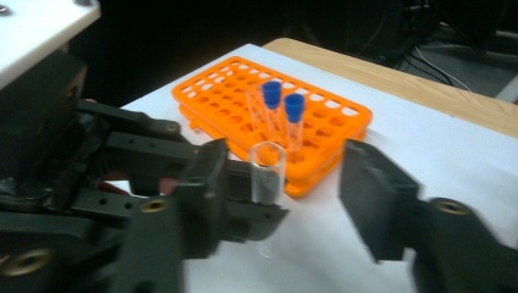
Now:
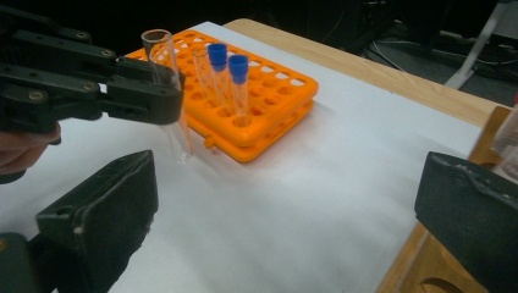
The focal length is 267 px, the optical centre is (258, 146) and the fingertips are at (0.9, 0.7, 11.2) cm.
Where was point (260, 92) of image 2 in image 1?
[312, 122]
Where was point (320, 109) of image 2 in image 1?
[373, 136]
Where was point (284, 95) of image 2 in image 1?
[336, 126]
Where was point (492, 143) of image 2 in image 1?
out of view
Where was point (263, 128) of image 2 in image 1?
[317, 164]
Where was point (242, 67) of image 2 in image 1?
[298, 108]
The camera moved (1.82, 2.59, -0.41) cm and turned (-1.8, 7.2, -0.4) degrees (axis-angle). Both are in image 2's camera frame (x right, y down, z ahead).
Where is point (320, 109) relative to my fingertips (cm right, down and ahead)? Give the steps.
Same point in image 1: (373, 136)
Lens distortion: small
Corrected for the turn = (373, 136) rotated by (1.8, -7.2, 0.4) degrees = (335, 129)
Disparity in y = 129 - 109 = 20 px
Pixels from centre = 129 - 146 = -17 px
Depth = (focal length * move down - pixels from centre * move ahead) / disparity = (267 * 2.59 - (-17) * (-0.41)) / 20 = (691.53 - 6.97) / 20 = 684.56 / 20 = 34.2 cm
Right of the camera = (x - centre x) * depth / focal length = (320 - 258) * 34.2 / 267 = 7.9 cm
Down from the camera = (y - centre y) * depth / focal length = (109 - 146) * 34.2 / 267 = -4.7 cm
Offset = (right, down, depth) - fingertips = (7.9, -4.7, 34.2) - (0.9, 0.7, 11.2) = (7.0, -5.4, 23.0) cm
Between the fingers? no
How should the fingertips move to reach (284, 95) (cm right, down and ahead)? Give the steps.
Same point in image 1: (336, 126)
Lens distortion: small
Corrected for the turn = (336, 126) rotated by (1.8, -7.2, 0.4) degrees = (301, 119)
Disparity in y = 119 - 95 = 24 px
Pixels from centre = 119 - 146 = -27 px
Depth = (focal length * move down - pixels from centre * move ahead) / disparity = (267 * 2.59 - (-27) * (-0.41)) / 24 = (691.53 - 11.07) / 24 = 680.46 / 24 = 28.4 cm
Right of the camera = (x - centre x) * depth / focal length = (284 - 258) * 28.4 / 267 = 2.8 cm
Down from the camera = (y - centre y) * depth / focal length = (95 - 146) * 28.4 / 267 = -5.4 cm
Offset = (right, down, depth) - fingertips = (2.8, -5.4, 28.4) - (0.9, 0.7, 11.2) = (1.9, -6.1, 17.2) cm
Between the fingers? no
